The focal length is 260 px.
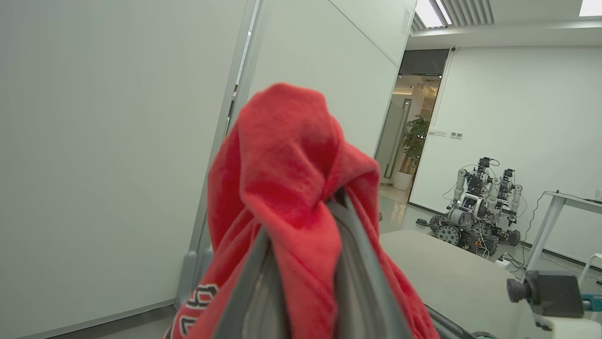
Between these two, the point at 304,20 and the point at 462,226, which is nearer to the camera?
the point at 304,20

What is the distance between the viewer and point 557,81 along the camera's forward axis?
121.94 inches

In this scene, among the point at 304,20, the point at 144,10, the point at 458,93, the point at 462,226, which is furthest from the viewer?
the point at 458,93

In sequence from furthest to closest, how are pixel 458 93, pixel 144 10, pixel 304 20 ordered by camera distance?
pixel 458 93 > pixel 304 20 > pixel 144 10

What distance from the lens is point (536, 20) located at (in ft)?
9.610

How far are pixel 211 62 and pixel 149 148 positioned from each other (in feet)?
0.968

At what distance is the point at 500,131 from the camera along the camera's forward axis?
351.7 centimetres

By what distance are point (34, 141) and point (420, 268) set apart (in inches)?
41.50

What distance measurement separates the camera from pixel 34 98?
1.578 ft

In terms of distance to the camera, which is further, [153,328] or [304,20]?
[304,20]

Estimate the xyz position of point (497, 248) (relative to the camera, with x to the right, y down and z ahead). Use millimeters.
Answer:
(2324, 935, 3000)

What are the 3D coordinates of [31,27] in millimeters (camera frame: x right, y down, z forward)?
(-514, -269, 444)

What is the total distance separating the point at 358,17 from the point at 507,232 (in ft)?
11.336

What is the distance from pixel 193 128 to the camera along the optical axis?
740 millimetres

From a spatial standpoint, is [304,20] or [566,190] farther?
[566,190]

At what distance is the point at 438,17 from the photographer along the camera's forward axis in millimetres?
3458

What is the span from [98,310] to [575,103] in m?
4.736

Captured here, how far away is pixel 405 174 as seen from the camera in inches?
177.30

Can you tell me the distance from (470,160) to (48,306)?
446.6 cm

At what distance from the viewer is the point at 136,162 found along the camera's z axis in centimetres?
65.4

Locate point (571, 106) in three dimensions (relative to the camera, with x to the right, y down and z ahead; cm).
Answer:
(339.2, -78.1, 299.3)

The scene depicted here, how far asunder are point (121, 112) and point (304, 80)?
634 mm

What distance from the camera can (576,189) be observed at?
293.7 centimetres
